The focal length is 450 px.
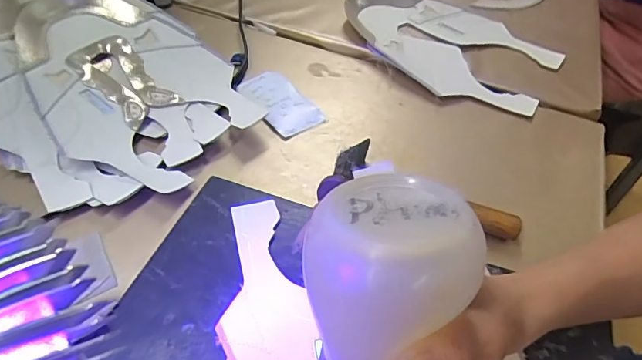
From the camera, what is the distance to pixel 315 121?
445 mm

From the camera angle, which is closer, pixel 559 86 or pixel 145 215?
pixel 145 215

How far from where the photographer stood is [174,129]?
1.370 feet

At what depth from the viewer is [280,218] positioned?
0.34m

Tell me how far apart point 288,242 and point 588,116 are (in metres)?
0.35

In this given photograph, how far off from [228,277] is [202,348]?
0.05 m

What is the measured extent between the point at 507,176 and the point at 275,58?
285 millimetres

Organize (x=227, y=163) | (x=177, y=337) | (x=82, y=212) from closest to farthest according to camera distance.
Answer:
(x=177, y=337)
(x=82, y=212)
(x=227, y=163)

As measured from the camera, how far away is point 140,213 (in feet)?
1.19

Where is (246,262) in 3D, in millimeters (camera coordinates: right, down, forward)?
(-52, 57, 310)

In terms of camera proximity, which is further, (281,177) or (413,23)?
(413,23)

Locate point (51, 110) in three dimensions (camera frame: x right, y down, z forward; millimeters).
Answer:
(-235, -61, 389)

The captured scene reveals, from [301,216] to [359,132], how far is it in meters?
0.13

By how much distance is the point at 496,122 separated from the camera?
0.46m

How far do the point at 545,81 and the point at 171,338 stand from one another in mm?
461

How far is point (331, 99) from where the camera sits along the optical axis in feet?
1.54

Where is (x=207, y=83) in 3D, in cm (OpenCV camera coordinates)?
(-11.3, -9.6, 44.5)

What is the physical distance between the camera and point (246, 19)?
550 millimetres

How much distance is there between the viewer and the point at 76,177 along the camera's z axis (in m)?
0.37

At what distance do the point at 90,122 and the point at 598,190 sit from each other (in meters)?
0.46

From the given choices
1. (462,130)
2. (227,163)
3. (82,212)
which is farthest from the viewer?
(462,130)

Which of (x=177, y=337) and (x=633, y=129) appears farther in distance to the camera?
(x=633, y=129)

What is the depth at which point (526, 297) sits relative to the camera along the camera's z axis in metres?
0.24
